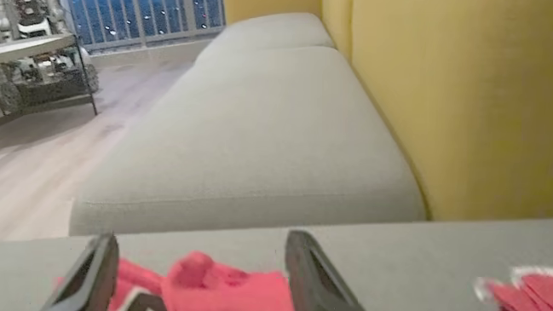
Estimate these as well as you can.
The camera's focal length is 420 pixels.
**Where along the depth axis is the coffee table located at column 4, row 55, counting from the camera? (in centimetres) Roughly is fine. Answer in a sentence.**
The coffee table located at column 4, row 55 sits 168 centimetres from the camera.

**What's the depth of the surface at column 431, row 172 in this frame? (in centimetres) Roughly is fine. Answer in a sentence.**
The surface at column 431, row 172 sits 60 centimetres from the camera.

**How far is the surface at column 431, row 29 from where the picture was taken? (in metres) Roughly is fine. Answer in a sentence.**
The camera is separated from the surface at column 431, row 29 by 0.61 metres.

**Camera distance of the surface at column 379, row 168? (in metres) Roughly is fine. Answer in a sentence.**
The surface at column 379, row 168 is at a depth of 0.64 metres.

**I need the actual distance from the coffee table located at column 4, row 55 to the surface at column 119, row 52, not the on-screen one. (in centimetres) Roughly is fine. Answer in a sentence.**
The segment joining the coffee table located at column 4, row 55 and the surface at column 119, row 52 has a length of 170 centimetres.

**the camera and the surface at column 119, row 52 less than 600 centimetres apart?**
Yes.

